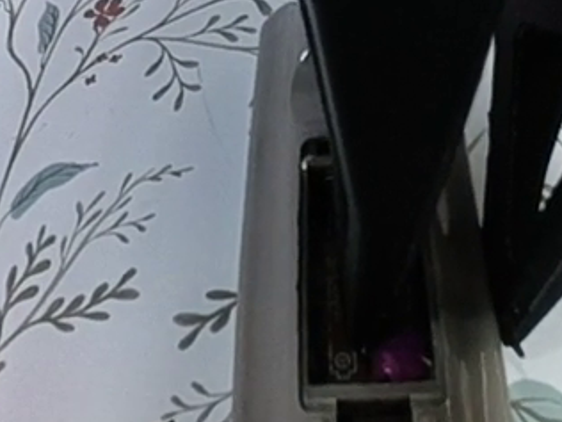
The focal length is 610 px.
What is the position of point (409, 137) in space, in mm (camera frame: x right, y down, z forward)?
(15, -9, 70)

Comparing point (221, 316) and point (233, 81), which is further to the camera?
point (233, 81)

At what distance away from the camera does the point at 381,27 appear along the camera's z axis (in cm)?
6.0

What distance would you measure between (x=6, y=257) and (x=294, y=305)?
0.084 metres

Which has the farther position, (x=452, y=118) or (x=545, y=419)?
(x=545, y=419)

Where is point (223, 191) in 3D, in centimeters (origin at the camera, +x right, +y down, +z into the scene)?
(-1.4, -0.5, 14.8)

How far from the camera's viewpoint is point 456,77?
63mm

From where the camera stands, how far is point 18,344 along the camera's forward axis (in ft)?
0.436

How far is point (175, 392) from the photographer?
0.123m

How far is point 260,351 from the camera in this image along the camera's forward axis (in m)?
0.103

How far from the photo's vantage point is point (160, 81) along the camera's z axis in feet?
0.566

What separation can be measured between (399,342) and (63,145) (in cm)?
11.1

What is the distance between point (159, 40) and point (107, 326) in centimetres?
9.3

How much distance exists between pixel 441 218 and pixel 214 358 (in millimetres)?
55

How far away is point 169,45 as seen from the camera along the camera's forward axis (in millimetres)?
181

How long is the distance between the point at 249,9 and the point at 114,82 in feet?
0.159

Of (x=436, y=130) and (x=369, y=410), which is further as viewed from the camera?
(x=369, y=410)

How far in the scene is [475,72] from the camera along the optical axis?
0.063 metres

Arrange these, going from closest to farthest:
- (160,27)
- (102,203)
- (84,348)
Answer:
1. (84,348)
2. (102,203)
3. (160,27)

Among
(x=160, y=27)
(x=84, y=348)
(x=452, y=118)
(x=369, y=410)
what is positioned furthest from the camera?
(x=160, y=27)

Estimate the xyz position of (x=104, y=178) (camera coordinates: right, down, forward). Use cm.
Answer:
(-4.7, -0.8, 15.6)

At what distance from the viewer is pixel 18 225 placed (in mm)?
151

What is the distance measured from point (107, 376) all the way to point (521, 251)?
89mm
